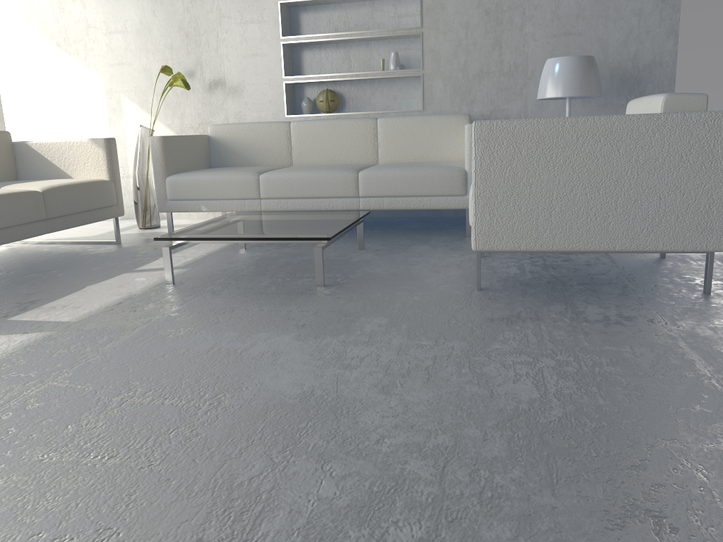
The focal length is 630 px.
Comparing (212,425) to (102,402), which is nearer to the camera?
(212,425)

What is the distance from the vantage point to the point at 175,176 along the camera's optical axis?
11.8 feet

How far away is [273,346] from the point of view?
5.69 ft

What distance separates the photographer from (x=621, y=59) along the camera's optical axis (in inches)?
147

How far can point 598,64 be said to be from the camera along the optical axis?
3.77 meters

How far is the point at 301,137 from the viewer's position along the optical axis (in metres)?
4.00

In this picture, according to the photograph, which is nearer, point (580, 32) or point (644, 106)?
point (644, 106)

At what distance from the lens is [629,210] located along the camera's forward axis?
6.62 ft

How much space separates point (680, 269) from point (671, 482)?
5.43 feet

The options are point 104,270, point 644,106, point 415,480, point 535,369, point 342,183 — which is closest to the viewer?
point 415,480

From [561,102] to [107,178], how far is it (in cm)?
272

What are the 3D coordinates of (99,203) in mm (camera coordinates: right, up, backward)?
(-1398, 359, -3336)

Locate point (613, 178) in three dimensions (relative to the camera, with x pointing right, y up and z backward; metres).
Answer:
(0.81, 0.30, -2.01)

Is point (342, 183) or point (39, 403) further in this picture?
point (342, 183)

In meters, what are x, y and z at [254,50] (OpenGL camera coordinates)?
(-0.71, 1.47, -4.18)

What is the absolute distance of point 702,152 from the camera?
1.94m

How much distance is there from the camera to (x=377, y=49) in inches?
166

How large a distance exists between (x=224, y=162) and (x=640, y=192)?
9.34ft

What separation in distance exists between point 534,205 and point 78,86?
147 inches

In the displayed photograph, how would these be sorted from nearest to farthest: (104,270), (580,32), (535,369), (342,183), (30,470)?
(30,470) < (535,369) < (104,270) < (342,183) < (580,32)

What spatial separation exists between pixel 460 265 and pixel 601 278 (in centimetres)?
58

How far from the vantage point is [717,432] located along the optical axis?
1168 millimetres

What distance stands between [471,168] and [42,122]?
10.8 ft
